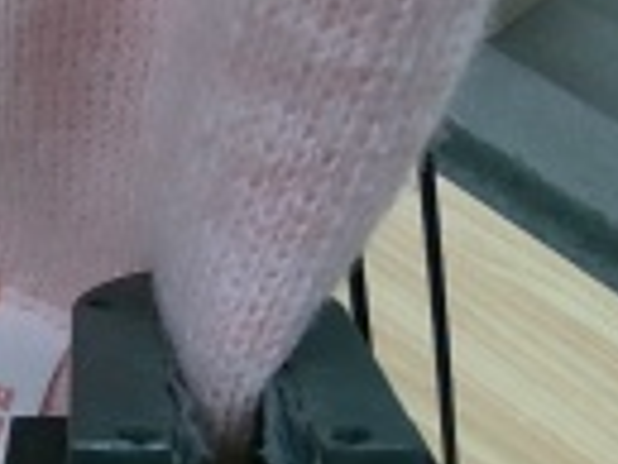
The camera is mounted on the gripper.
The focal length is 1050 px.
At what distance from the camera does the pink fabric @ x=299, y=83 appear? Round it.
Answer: about 8 centimeters
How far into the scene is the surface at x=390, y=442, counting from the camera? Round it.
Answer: about 8 centimeters
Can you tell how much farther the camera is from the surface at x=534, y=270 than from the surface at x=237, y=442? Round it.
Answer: about 34 centimeters
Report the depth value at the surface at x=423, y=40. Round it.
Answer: about 8 centimeters
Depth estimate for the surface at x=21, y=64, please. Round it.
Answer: about 9 centimeters
